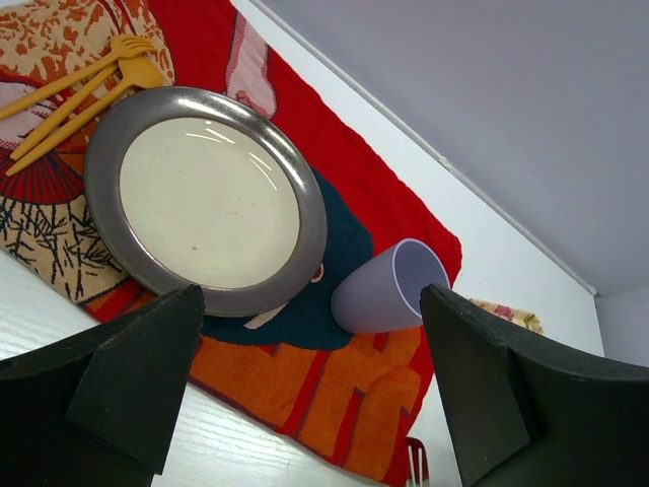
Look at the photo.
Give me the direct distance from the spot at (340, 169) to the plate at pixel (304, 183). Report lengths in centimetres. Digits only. 8.9
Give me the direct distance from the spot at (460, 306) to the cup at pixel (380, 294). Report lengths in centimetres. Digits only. 23.0
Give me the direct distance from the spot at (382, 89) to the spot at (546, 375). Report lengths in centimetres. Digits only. 62.7
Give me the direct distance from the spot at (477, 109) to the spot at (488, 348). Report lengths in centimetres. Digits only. 61.7
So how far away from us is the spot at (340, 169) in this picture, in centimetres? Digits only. 49.5
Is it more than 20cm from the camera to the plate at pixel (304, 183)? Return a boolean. true
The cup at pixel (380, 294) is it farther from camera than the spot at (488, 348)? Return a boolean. true
